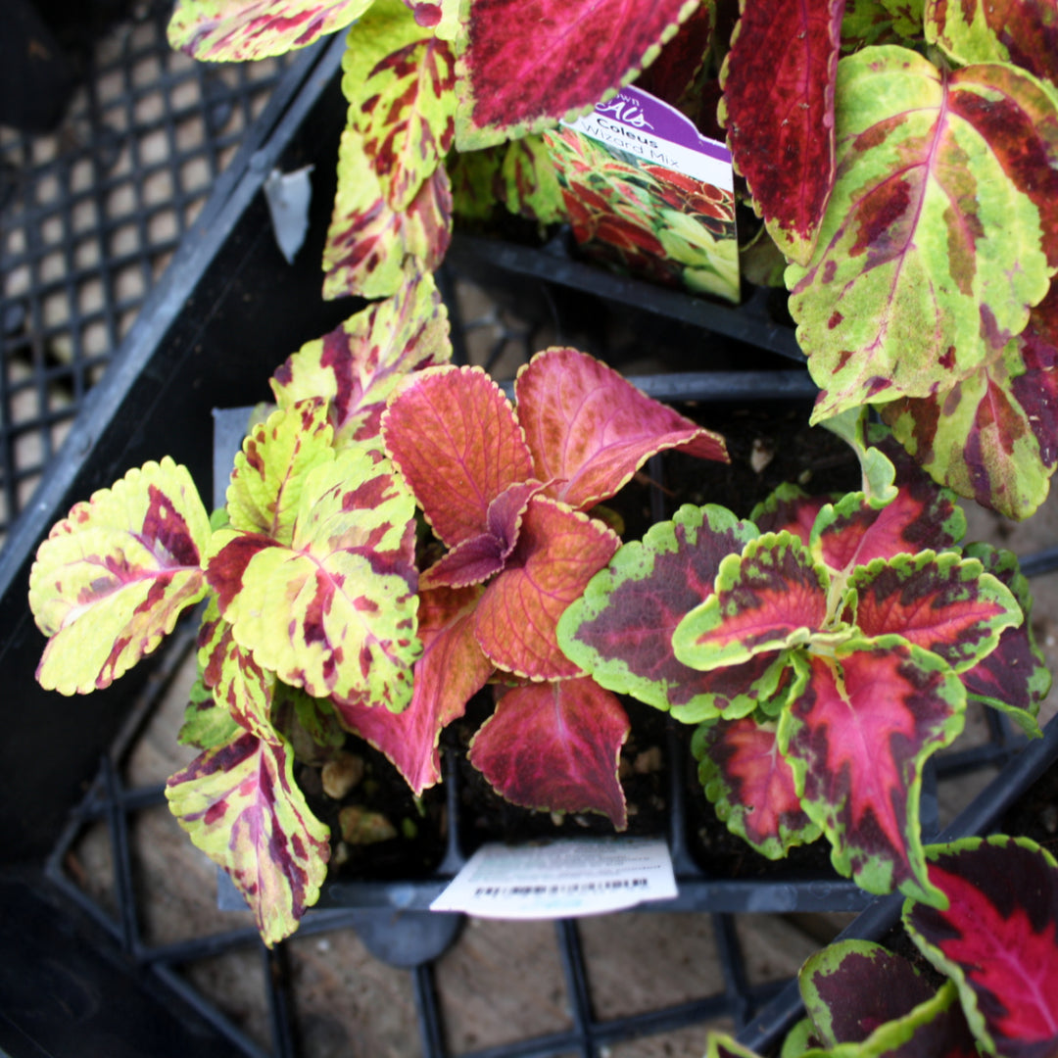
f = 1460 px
the leaf with dark red blotch at column 872, row 754 grasp width: 3cm.
longest side of the barcode at column 560, row 889: 3cm.
the coleus plant at column 817, row 653 grip opening: 9cm.
depth to the coleus plant at column 817, row 653: 28cm.
the variegated coleus leaf at column 331, row 584 span across: 4cm.
